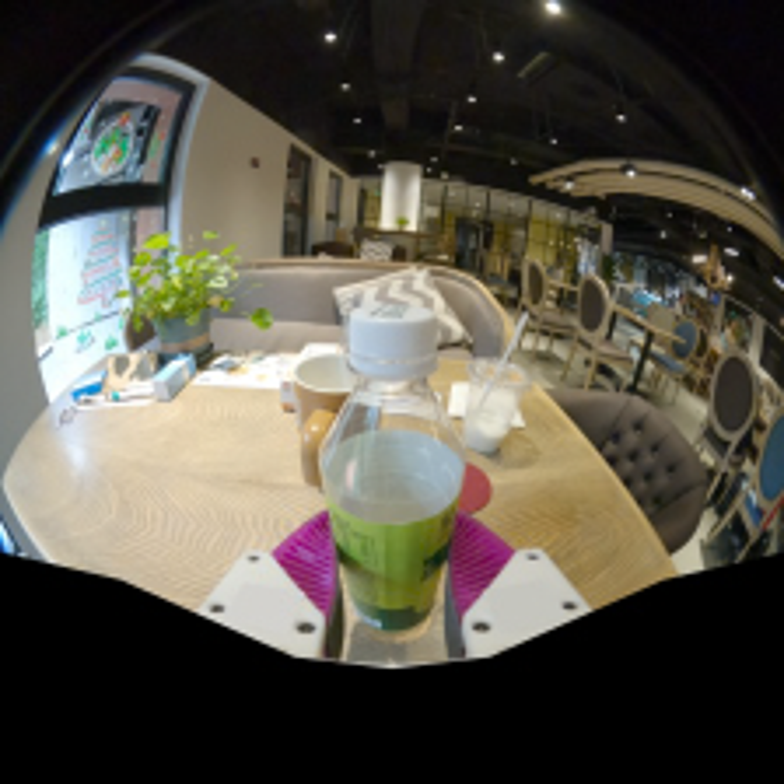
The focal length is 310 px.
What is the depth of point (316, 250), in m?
3.717
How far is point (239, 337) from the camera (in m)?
1.252
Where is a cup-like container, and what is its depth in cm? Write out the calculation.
Position in the image: (484, 428)
Edges: (469, 405), (515, 410)
Size in the image = √((515 - 469)² + (410 - 405)²) = 46 px
Actual size ≈ 5.9 cm
Depth = focal length × actual size / size in the image = 310 × 5.9 / 46 = 39.8 cm
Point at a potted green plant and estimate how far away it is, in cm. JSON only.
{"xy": [176, 288], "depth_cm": 44.9}
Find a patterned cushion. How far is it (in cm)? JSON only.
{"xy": [411, 288], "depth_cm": 132.7}
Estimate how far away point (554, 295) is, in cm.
394.7
